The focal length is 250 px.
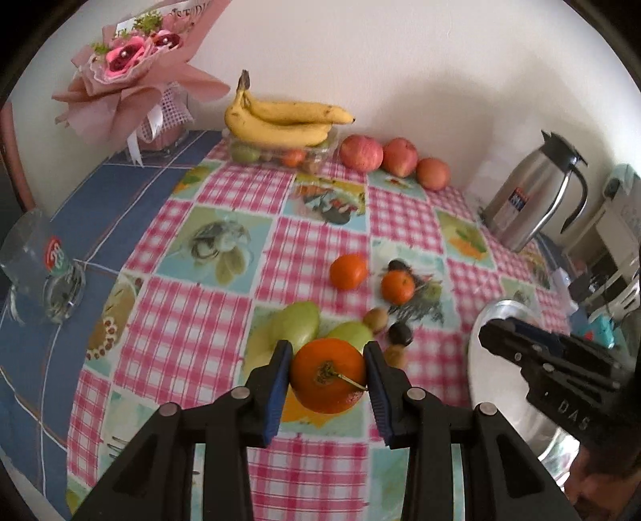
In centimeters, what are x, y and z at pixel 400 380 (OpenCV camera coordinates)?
(3.0, 3.8, 8.8)

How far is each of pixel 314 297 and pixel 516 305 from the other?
0.956ft

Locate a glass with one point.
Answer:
(36, 261)

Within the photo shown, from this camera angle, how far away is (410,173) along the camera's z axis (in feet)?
1.43

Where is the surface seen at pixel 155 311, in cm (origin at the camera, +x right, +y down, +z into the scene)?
(-17.2, 3.0, 20.5)

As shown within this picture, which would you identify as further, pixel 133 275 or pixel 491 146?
pixel 491 146

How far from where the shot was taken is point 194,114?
0.39m

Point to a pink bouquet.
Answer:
(132, 80)

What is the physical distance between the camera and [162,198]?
289mm

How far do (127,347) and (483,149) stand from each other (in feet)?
2.29

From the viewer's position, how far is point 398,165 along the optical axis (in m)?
0.42

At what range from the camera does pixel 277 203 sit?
32.0cm

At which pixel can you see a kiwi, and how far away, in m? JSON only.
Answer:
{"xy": [375, 320], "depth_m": 0.236}

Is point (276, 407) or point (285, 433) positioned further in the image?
point (285, 433)

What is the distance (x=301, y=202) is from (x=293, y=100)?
247 mm

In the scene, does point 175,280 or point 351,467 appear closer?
point 351,467

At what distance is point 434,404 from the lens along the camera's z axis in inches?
2.71

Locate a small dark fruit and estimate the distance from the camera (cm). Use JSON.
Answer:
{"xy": [401, 335], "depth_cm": 23.1}

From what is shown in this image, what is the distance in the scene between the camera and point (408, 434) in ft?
0.21

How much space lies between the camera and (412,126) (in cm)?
40.3

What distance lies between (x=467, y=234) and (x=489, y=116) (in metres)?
0.28
